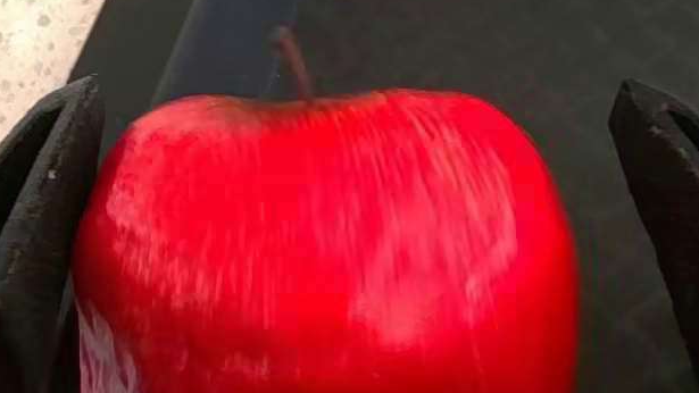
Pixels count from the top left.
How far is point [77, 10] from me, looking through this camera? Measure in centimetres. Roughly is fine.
24
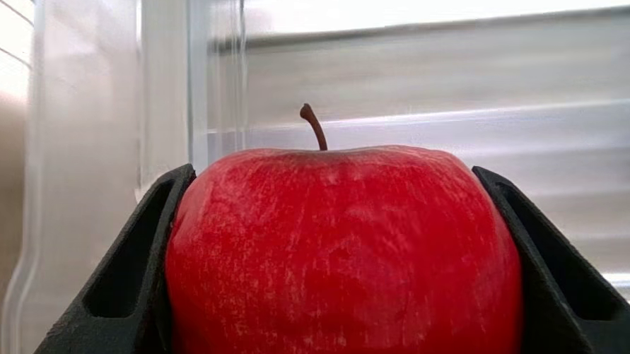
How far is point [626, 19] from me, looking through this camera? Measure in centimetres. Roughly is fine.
33
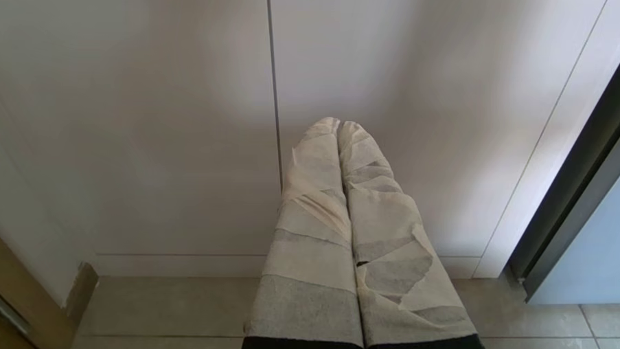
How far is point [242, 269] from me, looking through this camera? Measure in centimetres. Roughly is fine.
109
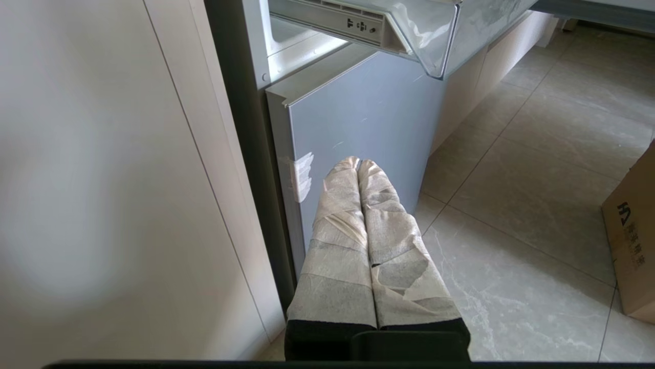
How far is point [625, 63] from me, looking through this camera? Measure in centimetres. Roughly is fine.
222
